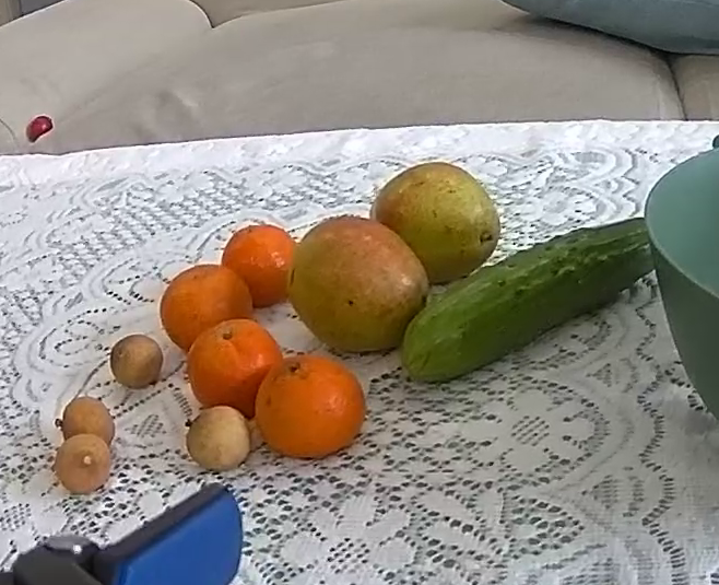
Who's farther from the camera here, the spot at column 205, row 3 or the spot at column 585, row 46?
=> the spot at column 205, row 3
How far would I have to move to get from the spot at column 657, row 258 to the spot at column 585, row 46 in a straight line?
=> 62 centimetres
The spot at column 398, row 44 is it farther from camera than the spot at column 297, row 439?
=> yes
Need the closer of the spot at column 657, row 258 and the spot at column 382, row 208 to the camera.
=> the spot at column 657, row 258
the depth at the spot at column 427, row 178?
=> 42 centimetres
